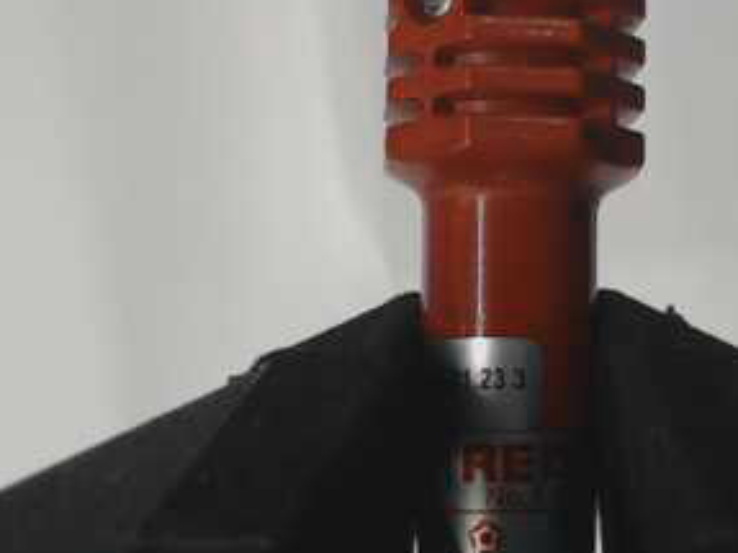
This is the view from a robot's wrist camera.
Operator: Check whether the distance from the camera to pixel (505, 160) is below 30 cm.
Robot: Yes.
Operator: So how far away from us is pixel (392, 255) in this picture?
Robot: ~24.6 cm.
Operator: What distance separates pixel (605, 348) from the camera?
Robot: ~14.1 cm.
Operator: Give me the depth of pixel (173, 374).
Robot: ~25.1 cm.
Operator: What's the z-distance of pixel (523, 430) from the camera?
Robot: ~14.5 cm.
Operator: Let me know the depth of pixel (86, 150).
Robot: ~24.8 cm.
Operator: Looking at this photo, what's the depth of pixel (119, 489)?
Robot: ~9.3 cm.
